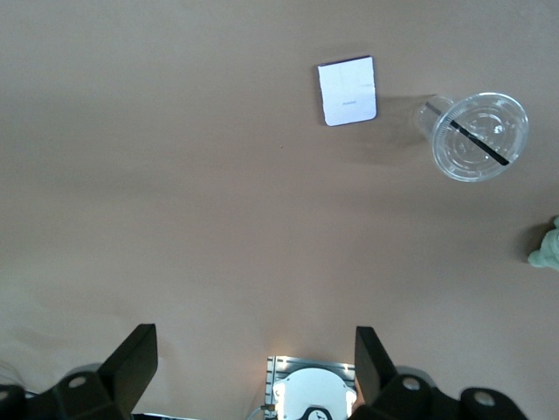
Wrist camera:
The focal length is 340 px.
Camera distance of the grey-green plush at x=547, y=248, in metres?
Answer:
0.532
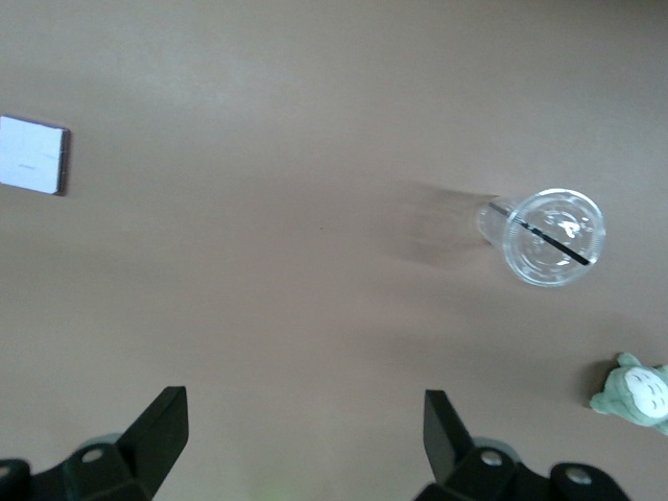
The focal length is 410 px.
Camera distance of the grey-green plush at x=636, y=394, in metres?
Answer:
0.514
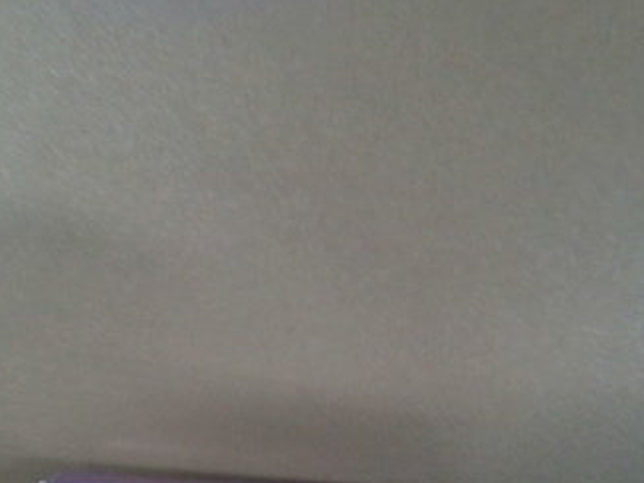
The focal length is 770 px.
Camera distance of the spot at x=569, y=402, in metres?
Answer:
0.154
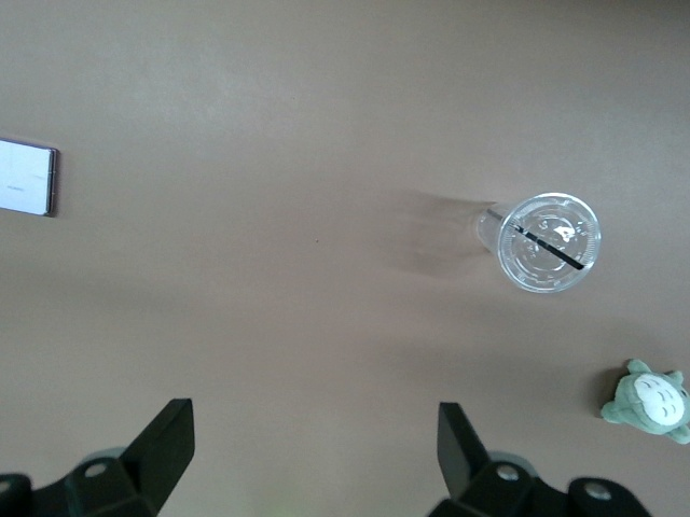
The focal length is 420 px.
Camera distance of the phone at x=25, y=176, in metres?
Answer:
0.518
